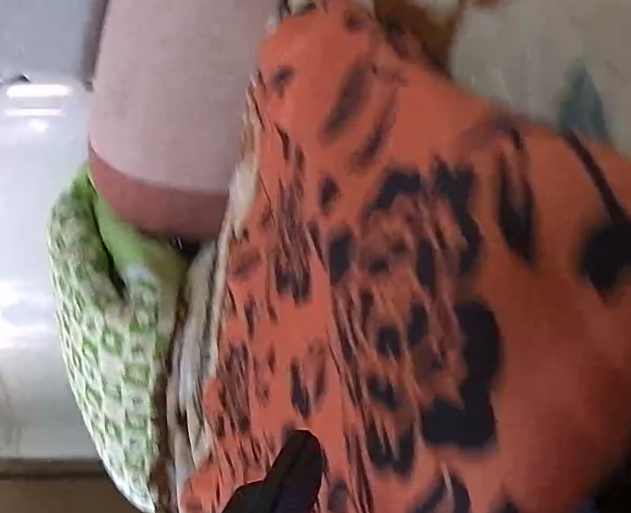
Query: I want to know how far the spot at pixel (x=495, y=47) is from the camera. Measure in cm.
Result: 12.2 centimetres
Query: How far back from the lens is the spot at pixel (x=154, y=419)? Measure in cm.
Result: 60.7 centimetres
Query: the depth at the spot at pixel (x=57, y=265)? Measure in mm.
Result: 652 millimetres
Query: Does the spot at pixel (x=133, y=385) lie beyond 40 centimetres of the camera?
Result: yes
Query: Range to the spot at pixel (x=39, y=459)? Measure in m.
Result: 1.086 metres
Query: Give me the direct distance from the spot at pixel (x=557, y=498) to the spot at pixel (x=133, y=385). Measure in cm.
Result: 60.3 centimetres
